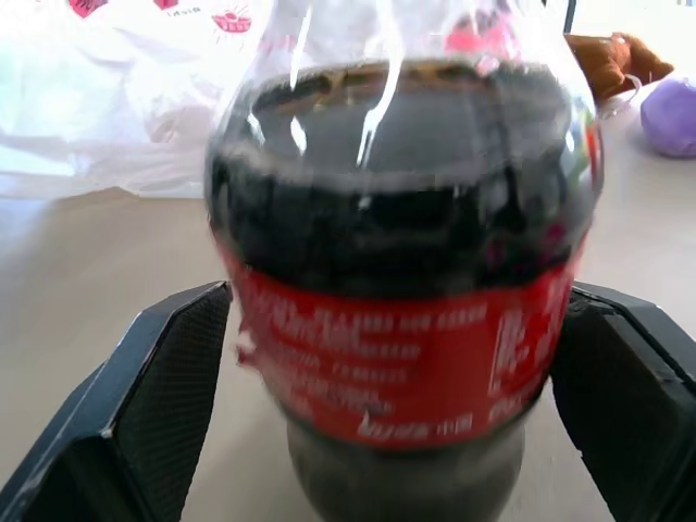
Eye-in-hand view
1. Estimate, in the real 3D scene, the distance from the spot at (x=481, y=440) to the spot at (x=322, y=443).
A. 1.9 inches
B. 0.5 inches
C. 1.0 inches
C
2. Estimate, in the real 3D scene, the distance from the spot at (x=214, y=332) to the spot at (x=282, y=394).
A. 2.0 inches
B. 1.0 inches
B
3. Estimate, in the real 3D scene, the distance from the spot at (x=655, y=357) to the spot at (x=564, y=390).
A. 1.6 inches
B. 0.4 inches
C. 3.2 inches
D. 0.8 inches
D
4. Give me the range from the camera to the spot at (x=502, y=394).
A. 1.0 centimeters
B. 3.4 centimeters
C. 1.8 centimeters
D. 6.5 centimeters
D
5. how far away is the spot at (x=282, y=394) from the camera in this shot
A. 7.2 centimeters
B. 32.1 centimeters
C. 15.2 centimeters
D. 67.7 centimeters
A
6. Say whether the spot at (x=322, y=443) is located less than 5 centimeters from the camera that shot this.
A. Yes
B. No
B
